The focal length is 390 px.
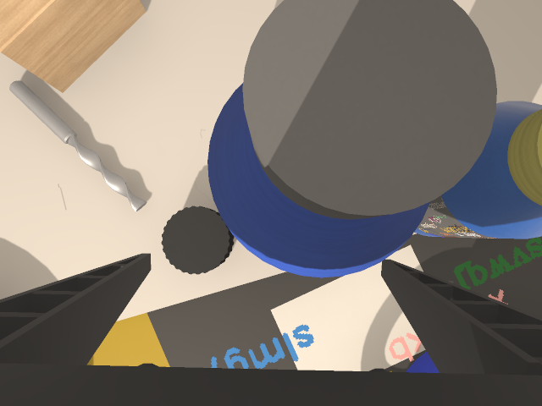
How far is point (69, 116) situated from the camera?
0.691 feet

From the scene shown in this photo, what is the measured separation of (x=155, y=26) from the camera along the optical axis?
0.21 meters

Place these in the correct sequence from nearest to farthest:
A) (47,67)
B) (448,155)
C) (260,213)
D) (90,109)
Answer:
(448,155)
(260,213)
(47,67)
(90,109)

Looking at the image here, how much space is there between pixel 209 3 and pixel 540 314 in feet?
0.78

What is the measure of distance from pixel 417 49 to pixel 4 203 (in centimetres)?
22.6

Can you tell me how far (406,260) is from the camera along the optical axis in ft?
0.67

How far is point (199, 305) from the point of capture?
8.03 inches

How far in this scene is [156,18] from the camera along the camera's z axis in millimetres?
214

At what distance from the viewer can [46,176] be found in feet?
0.68

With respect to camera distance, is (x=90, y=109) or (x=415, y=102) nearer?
(x=415, y=102)

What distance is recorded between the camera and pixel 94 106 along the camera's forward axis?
21.1cm

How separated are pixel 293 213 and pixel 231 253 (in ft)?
0.46

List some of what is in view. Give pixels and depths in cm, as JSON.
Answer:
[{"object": "block", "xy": [63, 34], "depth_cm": 18.1}, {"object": "bottle", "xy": [349, 129], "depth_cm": 4.6}, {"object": "cap", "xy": [196, 240], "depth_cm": 18.5}]

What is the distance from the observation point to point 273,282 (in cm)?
20.4

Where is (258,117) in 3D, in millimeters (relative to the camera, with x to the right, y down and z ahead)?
(-1, -10, 47)

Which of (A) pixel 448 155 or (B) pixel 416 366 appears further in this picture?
(B) pixel 416 366

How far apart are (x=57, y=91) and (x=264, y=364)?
0.595 feet

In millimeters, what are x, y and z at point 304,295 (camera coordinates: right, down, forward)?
(17, 48, 204)
